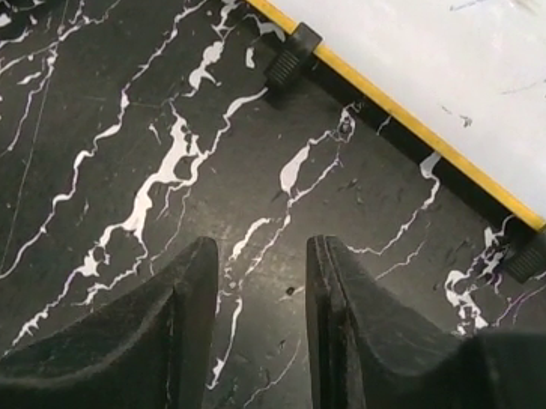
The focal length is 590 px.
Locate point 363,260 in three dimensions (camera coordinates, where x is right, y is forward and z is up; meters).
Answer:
(0.045, 0.294, -0.028)

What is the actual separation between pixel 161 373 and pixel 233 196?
22.1cm

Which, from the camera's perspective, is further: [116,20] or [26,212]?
[116,20]

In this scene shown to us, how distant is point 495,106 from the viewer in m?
0.266

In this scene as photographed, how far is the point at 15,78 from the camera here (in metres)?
0.301

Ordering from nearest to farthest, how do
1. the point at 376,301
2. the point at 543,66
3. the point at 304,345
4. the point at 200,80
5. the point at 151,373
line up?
the point at 151,373, the point at 376,301, the point at 543,66, the point at 304,345, the point at 200,80

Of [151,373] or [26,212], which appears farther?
[26,212]

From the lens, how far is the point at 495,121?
26.8 centimetres

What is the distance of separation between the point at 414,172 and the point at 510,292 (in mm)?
77

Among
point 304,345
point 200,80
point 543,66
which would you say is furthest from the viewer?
point 200,80

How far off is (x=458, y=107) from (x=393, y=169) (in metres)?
0.048

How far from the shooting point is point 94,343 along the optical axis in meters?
0.079

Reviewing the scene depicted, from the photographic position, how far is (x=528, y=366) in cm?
3.3

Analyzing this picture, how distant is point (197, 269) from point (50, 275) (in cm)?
19.2

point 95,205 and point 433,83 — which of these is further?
point 95,205

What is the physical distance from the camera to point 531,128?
0.264m

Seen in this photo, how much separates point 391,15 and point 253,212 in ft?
0.377

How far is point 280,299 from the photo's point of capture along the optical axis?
0.946 feet

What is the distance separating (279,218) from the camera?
0.295 meters

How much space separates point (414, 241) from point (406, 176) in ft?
0.110

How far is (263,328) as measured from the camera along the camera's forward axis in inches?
11.23

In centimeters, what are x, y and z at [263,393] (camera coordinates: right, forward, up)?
(-0.4, 28.0, -8.8)

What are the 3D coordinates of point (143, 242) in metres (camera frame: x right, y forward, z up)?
(-0.062, 0.290, -0.018)
